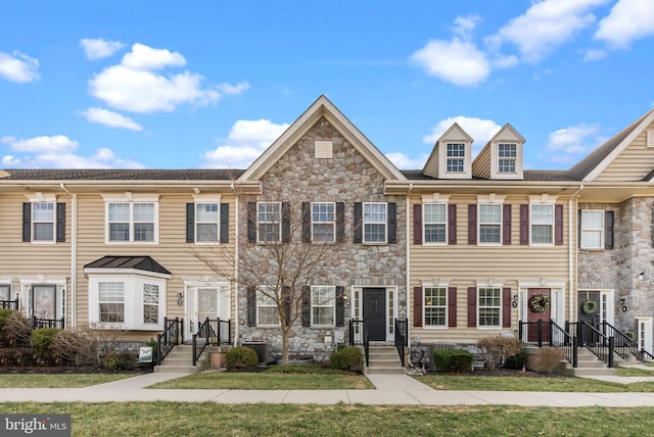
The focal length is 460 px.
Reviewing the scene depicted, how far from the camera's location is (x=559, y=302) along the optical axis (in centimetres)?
1645

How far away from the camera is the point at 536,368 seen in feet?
45.3

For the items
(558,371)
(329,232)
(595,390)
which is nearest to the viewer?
(595,390)

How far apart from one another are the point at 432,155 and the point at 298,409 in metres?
12.7

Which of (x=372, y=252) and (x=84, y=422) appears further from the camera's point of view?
(x=372, y=252)

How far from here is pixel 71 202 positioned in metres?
16.6

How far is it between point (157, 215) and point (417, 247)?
929 centimetres

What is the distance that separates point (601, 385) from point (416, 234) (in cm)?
723

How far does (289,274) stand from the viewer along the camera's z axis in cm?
1580

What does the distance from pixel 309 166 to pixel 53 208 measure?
364 inches

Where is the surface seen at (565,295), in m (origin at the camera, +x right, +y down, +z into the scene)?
(8.45, 2.73, 16.41)

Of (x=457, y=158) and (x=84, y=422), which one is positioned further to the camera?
(x=457, y=158)

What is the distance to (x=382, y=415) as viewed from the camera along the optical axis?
743 centimetres

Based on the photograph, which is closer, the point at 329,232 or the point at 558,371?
the point at 558,371

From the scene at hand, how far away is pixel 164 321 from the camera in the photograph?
1573 cm

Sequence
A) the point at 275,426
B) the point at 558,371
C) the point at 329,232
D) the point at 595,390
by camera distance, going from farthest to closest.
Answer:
the point at 329,232 → the point at 558,371 → the point at 595,390 → the point at 275,426

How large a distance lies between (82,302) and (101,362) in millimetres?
3270

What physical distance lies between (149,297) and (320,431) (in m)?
11.0

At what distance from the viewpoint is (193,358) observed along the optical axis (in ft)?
44.7

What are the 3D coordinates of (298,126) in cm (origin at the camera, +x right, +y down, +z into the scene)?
(-97, -321, 1606)

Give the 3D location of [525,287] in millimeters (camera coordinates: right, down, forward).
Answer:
(7030, 2440, 16391)

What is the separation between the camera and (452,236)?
1650 centimetres

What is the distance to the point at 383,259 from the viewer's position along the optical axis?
16297mm
